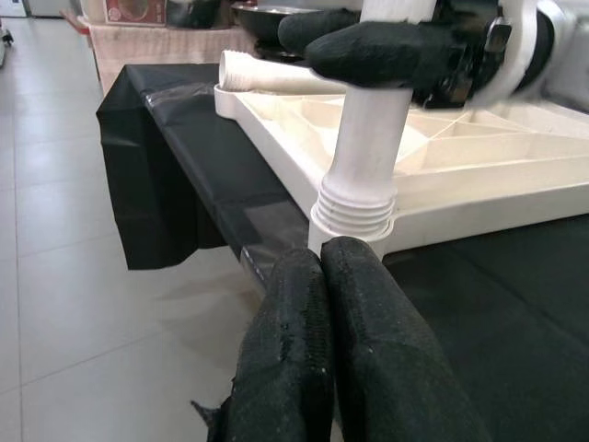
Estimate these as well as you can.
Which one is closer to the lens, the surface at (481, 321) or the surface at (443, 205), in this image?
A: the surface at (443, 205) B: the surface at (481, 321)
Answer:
B: the surface at (481, 321)
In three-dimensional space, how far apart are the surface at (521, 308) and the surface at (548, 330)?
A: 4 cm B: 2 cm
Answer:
B: 2 cm
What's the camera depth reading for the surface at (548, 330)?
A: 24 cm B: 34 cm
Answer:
A: 24 cm
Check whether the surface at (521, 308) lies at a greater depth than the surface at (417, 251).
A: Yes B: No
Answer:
B: No
